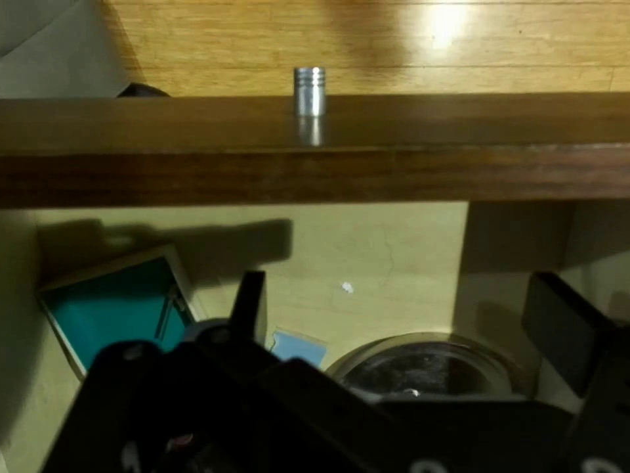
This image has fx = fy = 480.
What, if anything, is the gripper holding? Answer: Nothing that can be seen
How much is the distance from the teal box seen at (109, 309) to the spot at (546, 349) (mm)? Answer: Approx. 209 millimetres.
Quick one: depth of the teal box seen at (109, 309) (mm)? Answer: Approx. 255 millimetres.
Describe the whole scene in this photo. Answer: The camera looks down into an open, pale-lined drawer with a dark brown wooden front and a metal knob, above a light wooden floor. Inside are a teal item with a pale border, a small light blue piece and a round, shiny, dark object. Black gripper parts cover much of the lower part of the view.
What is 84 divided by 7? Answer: 12
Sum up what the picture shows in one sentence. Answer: A black gripper is positioned over an open wooden drawer with a few items inside.
What's the camera's distance to the spot at (345, 68) (mm)? Answer: Approx. 1157 millimetres.
What distance separates the spot at (519, 196) from the camera (mm)? Answer: Approx. 131 millimetres.
